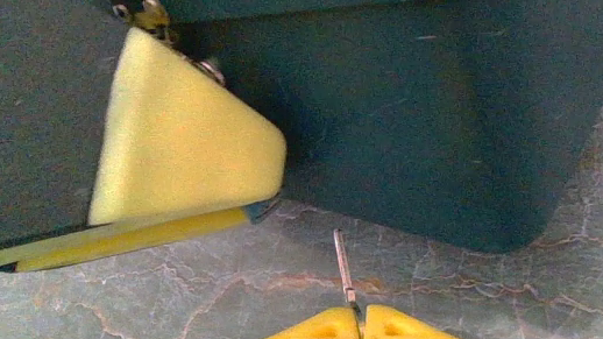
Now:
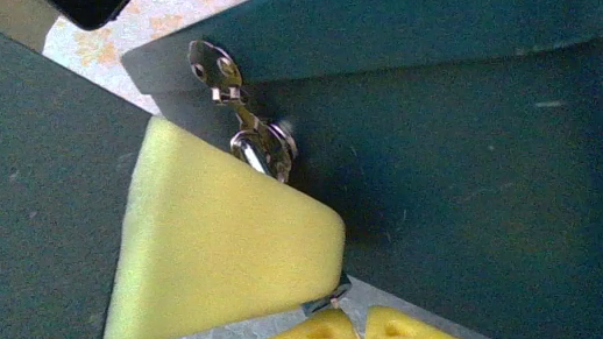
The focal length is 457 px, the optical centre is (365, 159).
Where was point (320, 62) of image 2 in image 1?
moved
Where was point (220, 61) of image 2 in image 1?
moved
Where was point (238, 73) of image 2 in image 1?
moved
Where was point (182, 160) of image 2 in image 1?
moved
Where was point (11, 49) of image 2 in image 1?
moved
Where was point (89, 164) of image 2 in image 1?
moved
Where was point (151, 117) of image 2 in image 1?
moved
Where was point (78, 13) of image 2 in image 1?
moved
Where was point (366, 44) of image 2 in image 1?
moved
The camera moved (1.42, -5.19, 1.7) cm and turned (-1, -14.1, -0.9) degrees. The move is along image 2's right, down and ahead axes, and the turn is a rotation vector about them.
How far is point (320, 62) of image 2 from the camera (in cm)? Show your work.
In image 1: it moved, so can't triangulate
Depth by eye ≈ 7.3 cm
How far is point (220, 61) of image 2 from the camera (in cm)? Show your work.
In image 1: it moved, so can't triangulate
Depth by eye ≈ 9.7 cm
